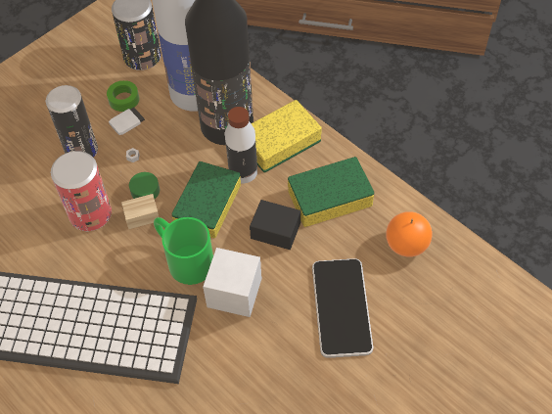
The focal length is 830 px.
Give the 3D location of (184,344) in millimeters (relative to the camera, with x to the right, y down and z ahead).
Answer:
(-126, 189, 1146)

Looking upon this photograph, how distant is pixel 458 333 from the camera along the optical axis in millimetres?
1163

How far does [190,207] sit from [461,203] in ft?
3.141

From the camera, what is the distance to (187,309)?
1174mm

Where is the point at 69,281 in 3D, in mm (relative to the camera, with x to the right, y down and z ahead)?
(-300, 108, 1202)

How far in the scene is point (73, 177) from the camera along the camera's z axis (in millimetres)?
1171

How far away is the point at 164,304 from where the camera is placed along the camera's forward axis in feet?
3.858

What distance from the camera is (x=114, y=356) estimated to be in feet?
3.720

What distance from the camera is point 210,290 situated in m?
1.141

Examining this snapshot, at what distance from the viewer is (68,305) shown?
3.863ft

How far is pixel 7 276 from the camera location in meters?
1.209

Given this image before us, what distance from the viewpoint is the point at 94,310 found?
46.23 inches

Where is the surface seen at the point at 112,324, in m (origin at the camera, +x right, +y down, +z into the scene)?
(-0.229, 0.164, 1.161)

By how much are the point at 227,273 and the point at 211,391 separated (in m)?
0.161
